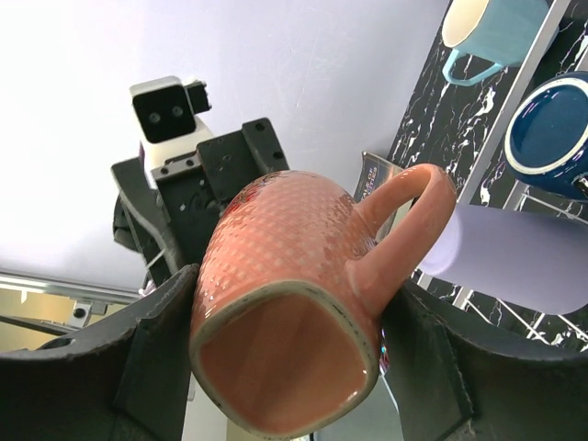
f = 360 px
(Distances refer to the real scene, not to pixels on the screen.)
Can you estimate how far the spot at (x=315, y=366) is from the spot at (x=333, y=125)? The distance from the spot at (x=333, y=125) to the spot at (x=315, y=366) is 71.6 cm.
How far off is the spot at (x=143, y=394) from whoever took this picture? Measured from the camera, the spot at (x=143, y=394) is 7.7 cm away.
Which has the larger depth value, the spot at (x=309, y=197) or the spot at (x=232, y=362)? Depth comparison of the spot at (x=309, y=197) and the spot at (x=232, y=362): the farther is the spot at (x=309, y=197).
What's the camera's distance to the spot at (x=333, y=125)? Along the camera's viewing axis, the spot at (x=333, y=125) is 77.4 cm out.
